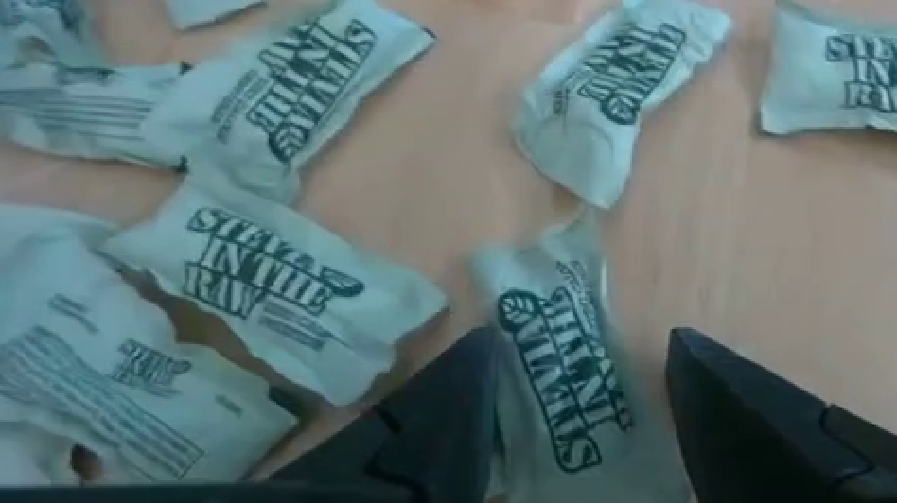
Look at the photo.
how much to move the arm left or right and up or down so it lines up with the packet at 627,65
In metres, please. Format: JSON Count right and up as positive. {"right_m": 0.008, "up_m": 0.048}
How far away does the packet at 627,65 sit from the point where this was shot? In metres, please. Format: JSON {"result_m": 0.128}
